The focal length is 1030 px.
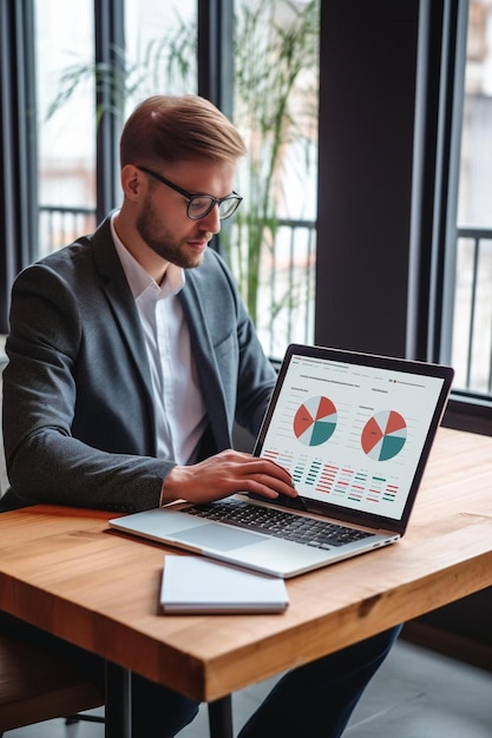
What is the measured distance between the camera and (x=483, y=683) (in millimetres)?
2584

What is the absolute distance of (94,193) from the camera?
425 cm

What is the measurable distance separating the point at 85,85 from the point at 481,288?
1870mm

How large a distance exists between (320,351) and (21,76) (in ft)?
10.5

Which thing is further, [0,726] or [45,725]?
[45,725]

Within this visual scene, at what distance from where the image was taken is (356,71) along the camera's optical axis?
9.21ft

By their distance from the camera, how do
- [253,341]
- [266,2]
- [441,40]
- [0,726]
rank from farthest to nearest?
[266,2]
[441,40]
[253,341]
[0,726]

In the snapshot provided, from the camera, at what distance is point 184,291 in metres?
2.08

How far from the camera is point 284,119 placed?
3461 mm

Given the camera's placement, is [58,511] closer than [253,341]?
Yes

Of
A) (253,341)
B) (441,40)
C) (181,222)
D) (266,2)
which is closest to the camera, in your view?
(181,222)

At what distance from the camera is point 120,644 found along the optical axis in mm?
1181

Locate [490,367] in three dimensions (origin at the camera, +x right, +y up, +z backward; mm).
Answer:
(845, 6, -3566)

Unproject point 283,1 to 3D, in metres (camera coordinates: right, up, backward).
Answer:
(0.13, 1.22, -3.42)

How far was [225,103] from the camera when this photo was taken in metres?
3.59

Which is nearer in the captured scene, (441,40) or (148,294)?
(148,294)

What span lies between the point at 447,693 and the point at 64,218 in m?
2.77

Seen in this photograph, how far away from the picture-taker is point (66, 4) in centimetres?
427

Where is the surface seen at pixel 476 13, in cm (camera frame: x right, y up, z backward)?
(62, 97, -280)

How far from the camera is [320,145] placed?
116 inches

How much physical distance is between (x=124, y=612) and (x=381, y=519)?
0.47 m

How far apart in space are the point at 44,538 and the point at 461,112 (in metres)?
1.83

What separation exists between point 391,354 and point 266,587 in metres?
1.66
